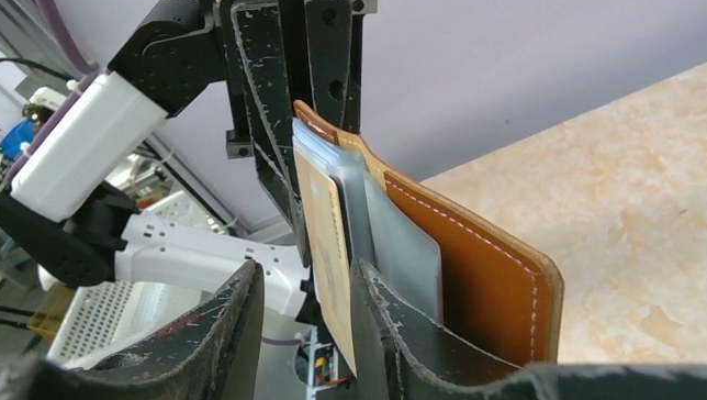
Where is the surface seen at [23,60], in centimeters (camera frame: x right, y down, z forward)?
(-46.8, -19.7, 63.6)

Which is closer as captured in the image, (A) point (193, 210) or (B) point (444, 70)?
(B) point (444, 70)

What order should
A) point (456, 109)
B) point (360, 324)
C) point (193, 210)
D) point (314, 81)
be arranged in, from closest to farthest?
point (360, 324)
point (314, 81)
point (456, 109)
point (193, 210)

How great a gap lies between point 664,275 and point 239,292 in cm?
50.2

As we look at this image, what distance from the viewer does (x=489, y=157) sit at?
71.6 centimetres

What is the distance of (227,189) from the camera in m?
0.83

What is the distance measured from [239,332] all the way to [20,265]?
381.1 centimetres

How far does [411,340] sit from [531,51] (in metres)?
0.68

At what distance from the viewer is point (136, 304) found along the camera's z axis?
90.9 cm

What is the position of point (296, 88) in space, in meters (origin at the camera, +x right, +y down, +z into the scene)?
(-0.028, -0.055, 0.233)

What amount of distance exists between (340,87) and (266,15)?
47 millimetres

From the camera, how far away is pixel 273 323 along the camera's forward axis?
2.282 ft

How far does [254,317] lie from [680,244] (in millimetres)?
520

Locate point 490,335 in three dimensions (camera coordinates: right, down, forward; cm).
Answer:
(3.3, 3.3, 11.6)

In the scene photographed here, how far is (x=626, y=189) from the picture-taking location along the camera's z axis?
567 millimetres

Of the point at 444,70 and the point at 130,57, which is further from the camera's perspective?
the point at 444,70

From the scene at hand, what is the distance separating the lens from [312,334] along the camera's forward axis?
2.134ft

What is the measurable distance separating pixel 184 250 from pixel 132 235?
5.3 centimetres

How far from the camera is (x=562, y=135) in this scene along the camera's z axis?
2.202ft

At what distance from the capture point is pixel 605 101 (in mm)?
727

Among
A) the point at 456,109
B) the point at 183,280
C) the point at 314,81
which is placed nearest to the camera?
the point at 314,81

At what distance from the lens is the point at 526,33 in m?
0.66

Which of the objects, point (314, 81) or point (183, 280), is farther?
point (183, 280)
